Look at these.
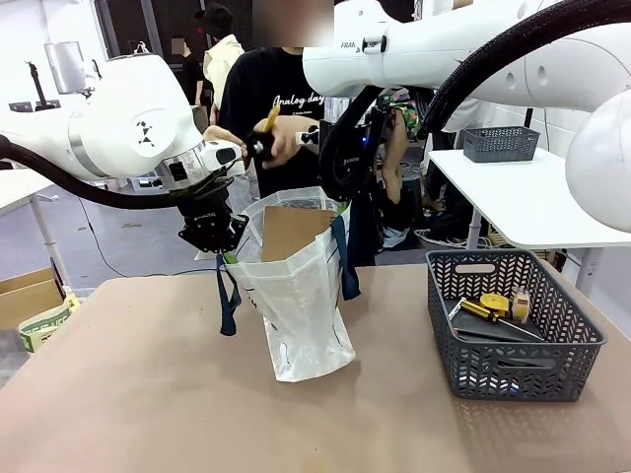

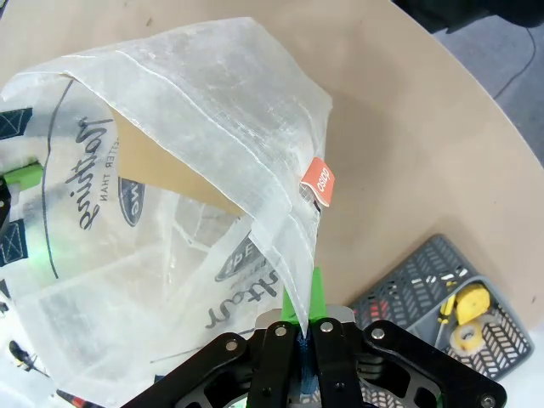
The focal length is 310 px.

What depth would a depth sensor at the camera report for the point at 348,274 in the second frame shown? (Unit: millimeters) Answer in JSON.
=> {"answer_mm": 413}
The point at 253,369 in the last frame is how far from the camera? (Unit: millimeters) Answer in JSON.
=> {"answer_mm": 88}
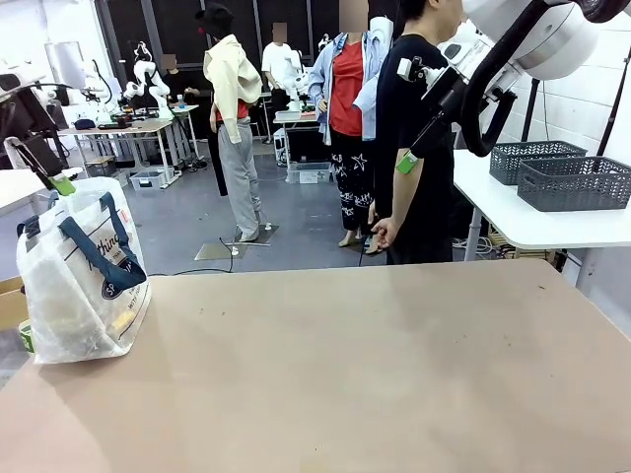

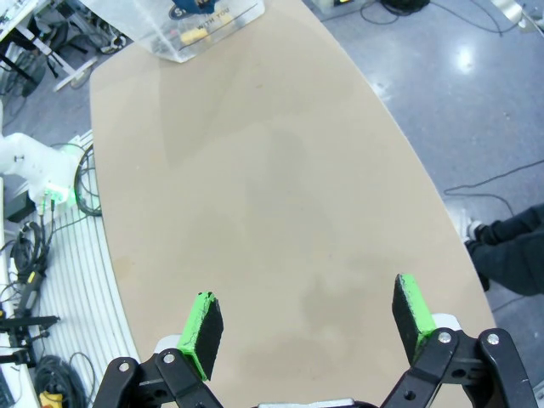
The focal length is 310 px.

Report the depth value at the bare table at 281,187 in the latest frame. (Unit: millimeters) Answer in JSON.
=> {"answer_mm": 413}
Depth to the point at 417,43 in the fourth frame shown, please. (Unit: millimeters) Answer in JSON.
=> {"answer_mm": 1229}
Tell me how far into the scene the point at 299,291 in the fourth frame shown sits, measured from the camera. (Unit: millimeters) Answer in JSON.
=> {"answer_mm": 375}
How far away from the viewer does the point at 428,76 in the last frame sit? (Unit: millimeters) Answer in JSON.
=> {"answer_mm": 1173}
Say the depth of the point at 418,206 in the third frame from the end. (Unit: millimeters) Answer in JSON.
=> {"answer_mm": 362}
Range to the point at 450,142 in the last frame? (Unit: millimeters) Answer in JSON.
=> {"answer_mm": 1077}
